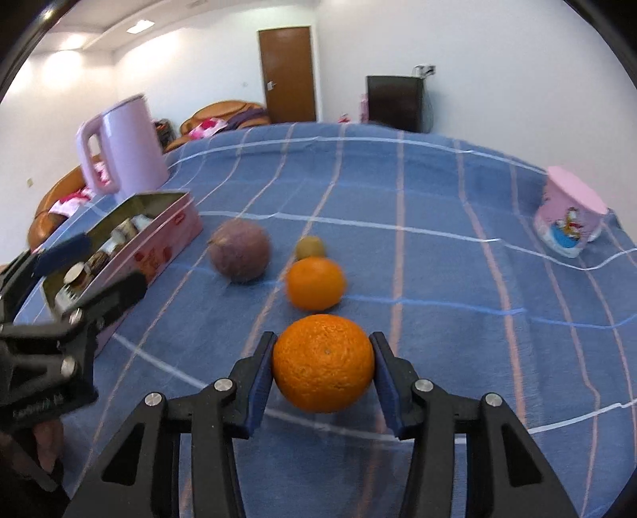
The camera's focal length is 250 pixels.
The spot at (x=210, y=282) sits 189 millimetres from the camera.
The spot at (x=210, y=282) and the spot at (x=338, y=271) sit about 108 millimetres from each other.
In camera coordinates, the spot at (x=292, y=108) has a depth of 3480 millimetres.
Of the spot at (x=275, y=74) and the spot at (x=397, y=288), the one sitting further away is the spot at (x=275, y=74).
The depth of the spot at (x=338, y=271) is 157 millimetres.
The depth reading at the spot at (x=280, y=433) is 107 millimetres.
